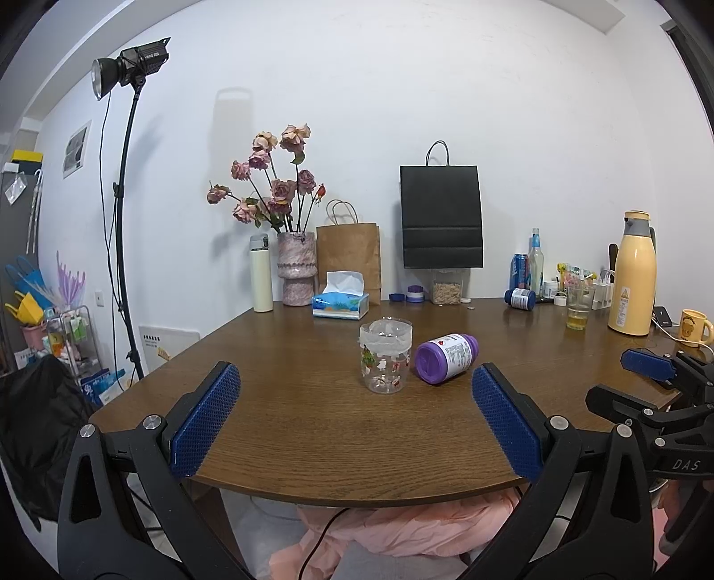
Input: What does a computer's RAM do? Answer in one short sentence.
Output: RAM temporarily holds the data and programs that the computer is currently using.
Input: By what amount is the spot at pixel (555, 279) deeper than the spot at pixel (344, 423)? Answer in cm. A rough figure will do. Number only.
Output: 60
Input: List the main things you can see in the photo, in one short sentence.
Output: There are flowers in a vase, a black paper bag, a brown paper bag, a tissue pack, a clear container, a purple-and-white bottle, a yellow jug and a light on a stand.
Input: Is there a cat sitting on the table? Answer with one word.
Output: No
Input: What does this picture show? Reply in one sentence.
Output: It shows a robot gripper's view of a brown table in a white-walled room, with various household items on top of it.
